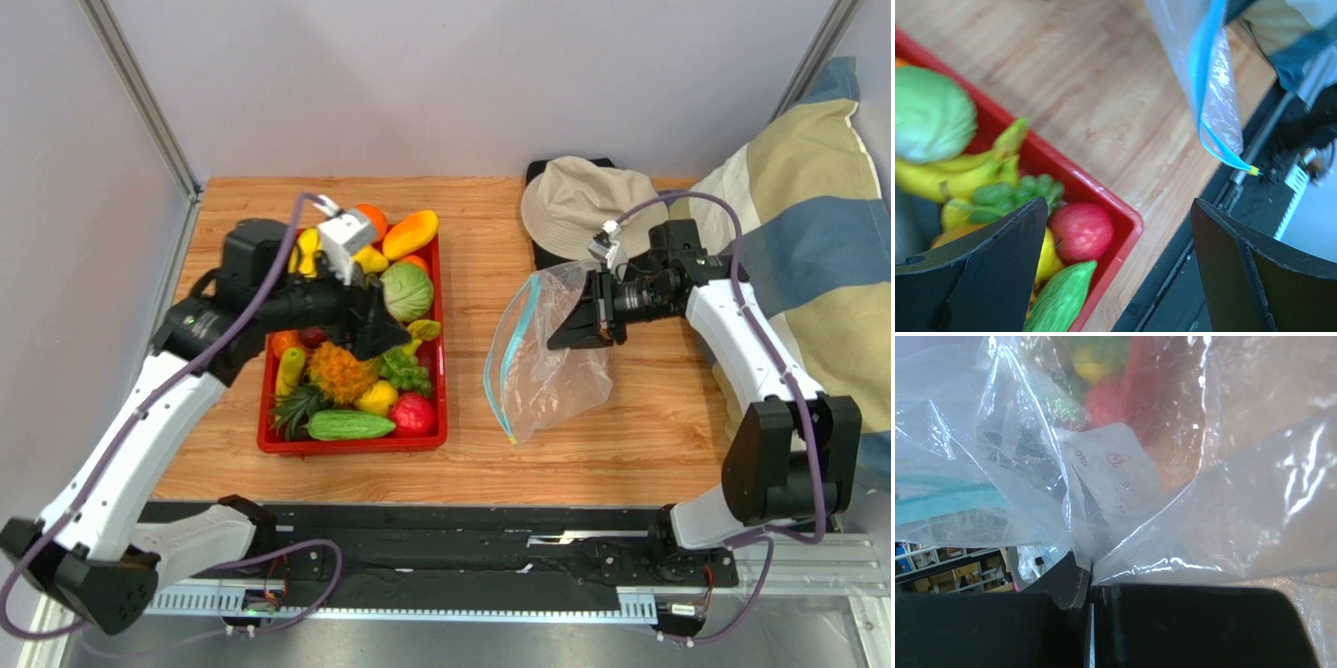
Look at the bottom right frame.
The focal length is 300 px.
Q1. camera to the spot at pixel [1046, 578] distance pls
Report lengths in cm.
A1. 8.4 cm

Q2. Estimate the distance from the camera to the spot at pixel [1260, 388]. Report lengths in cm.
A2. 26.7 cm

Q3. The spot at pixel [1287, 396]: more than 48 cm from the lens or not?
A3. no

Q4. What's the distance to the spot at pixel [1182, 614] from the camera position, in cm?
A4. 3.3 cm

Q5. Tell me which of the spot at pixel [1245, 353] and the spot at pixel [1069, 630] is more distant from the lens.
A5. the spot at pixel [1245, 353]

